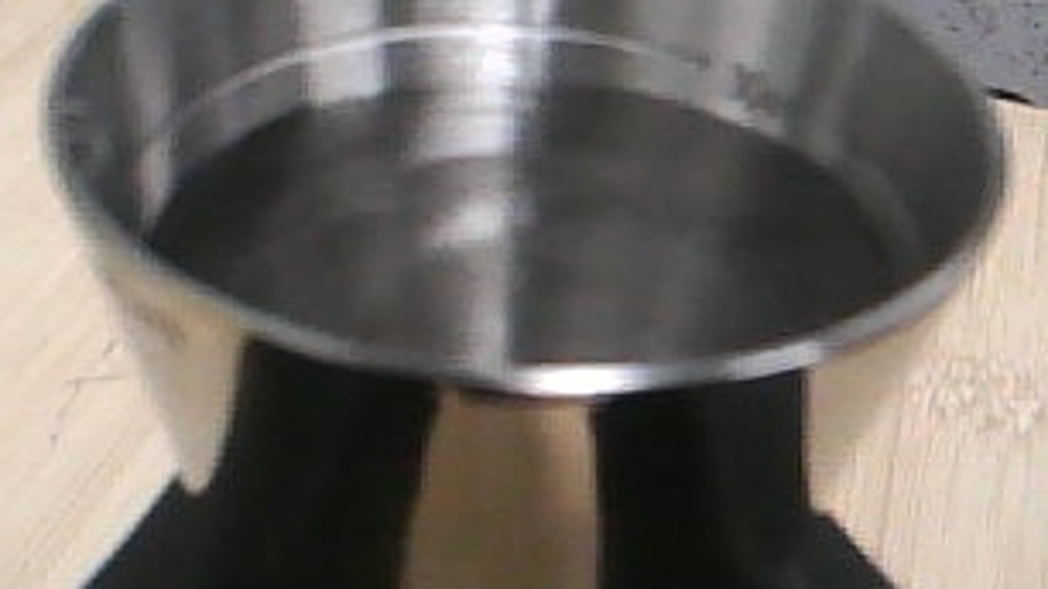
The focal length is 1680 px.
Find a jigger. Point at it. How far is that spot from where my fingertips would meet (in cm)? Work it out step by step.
Where the fingertips would meet: pixel (482, 544), depth ≈ 11.6 cm
Jigger: pixel (529, 227), depth ≈ 10.1 cm
Forward = object depth − fingertip depth = 10.1 − 11.6 = -1.5 cm
Right of the fingertips ≈ 0.3 cm
Down from the fingertips ≈ -2.3 cm
Total distance = √(forward² + right² + down²) = √((-1.5)² + 0.3² + (-2.3)²) = 2.8 cm
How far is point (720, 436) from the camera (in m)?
0.068
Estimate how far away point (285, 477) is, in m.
0.072
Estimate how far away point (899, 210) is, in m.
0.089
